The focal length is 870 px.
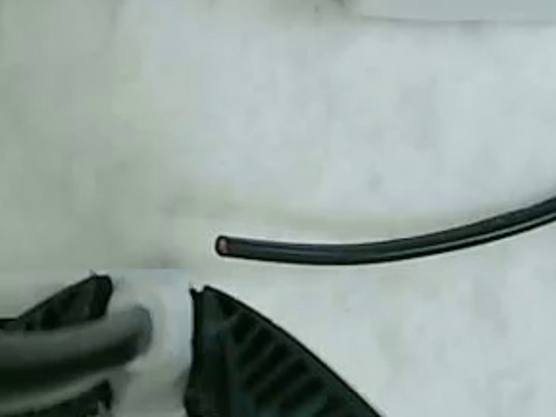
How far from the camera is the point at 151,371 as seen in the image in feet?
0.40

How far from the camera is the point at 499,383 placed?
0.520 feet

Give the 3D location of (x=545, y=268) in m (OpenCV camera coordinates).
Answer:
(0.046, 0.010, 0.162)

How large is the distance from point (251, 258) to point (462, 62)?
53 millimetres

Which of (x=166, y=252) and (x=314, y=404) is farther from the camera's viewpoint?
(x=166, y=252)

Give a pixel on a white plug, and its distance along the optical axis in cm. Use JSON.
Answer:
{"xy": [149, 398], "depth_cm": 12.3}

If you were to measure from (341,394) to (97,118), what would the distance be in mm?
74

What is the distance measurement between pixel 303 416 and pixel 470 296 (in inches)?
2.48

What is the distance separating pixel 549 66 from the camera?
0.17 metres

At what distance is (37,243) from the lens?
15.3 centimetres

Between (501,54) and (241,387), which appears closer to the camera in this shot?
(241,387)

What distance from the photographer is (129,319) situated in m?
0.12

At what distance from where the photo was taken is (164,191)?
157 millimetres

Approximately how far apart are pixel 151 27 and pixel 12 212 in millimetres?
43

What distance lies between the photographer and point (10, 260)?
0.499 ft

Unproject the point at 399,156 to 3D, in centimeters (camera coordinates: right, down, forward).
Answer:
(2.2, -0.9, 16.2)

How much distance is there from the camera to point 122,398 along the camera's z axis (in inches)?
4.85

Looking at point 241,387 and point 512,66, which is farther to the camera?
point 512,66
